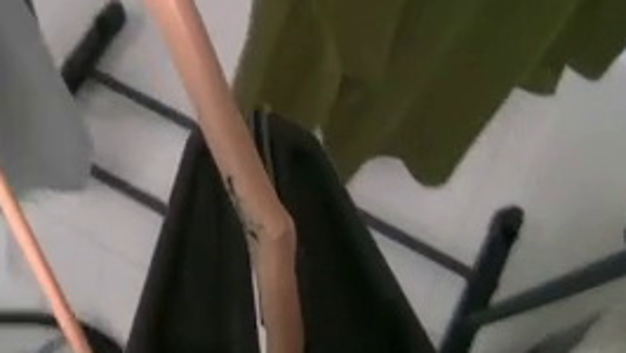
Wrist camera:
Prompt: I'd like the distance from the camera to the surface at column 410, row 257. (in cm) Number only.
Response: 121.9

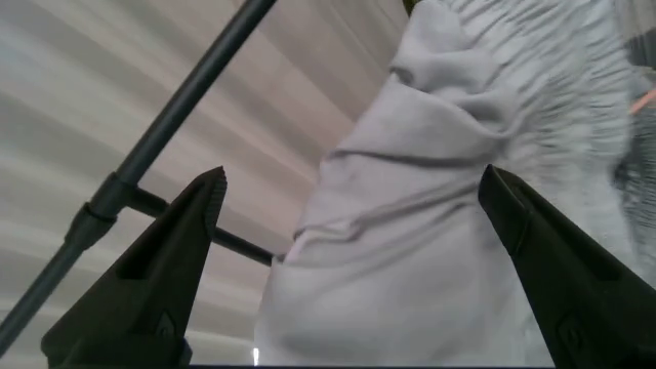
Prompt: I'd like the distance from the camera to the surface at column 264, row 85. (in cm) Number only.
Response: 107.1

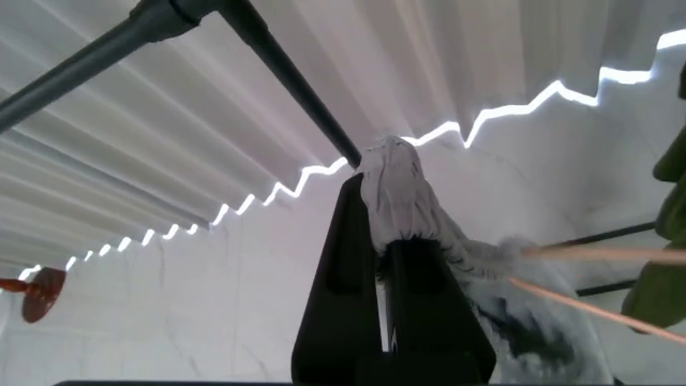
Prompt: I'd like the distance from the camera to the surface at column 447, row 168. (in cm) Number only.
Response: 135.8

